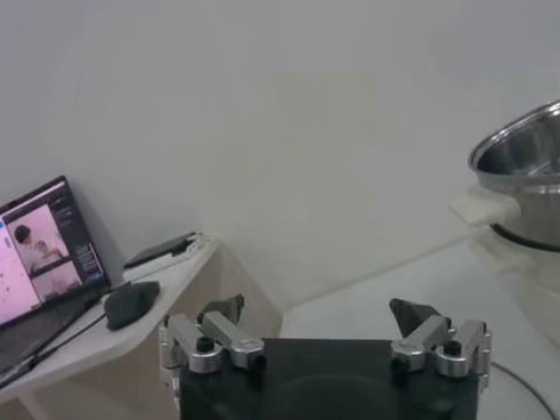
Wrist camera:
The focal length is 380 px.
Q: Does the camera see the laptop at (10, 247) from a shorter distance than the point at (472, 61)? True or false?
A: False
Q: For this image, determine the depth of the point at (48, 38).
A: About 29.6 inches.
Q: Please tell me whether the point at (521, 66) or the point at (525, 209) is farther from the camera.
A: It's the point at (521, 66).
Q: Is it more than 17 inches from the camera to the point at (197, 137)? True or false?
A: True
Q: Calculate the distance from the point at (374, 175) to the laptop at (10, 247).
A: Roughly 31.9 inches in a straight line.
